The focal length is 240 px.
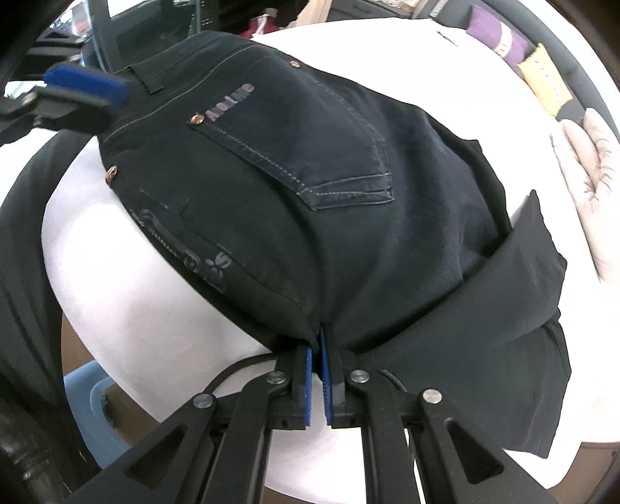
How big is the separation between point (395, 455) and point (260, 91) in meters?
0.191

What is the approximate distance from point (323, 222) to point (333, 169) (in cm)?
3.4

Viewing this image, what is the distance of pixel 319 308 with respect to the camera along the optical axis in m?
0.115

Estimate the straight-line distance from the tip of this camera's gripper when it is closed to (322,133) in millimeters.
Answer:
120

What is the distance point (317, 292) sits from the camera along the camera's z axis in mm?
116

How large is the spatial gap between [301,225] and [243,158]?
52mm

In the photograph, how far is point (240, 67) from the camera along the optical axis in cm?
12.8

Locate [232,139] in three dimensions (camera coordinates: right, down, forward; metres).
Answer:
(-0.046, -0.076, 0.121)

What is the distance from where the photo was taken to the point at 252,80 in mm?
127

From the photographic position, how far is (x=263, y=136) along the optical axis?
0.406 feet

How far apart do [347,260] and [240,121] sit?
4.18 inches

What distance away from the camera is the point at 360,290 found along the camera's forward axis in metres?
0.120

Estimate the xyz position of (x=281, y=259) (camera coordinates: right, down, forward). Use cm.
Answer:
(-1.4, -0.5, 11.5)

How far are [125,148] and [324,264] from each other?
147 millimetres

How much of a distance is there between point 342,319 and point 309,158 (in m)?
0.089

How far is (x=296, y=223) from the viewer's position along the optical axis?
120 mm

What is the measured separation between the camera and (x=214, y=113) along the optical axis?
0.396ft

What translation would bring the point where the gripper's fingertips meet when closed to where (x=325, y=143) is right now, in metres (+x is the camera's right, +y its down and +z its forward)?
(0.008, -0.112, 0.001)

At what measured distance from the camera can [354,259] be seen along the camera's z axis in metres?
0.122

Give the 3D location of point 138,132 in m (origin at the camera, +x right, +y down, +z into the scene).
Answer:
(-0.112, -0.090, 0.108)
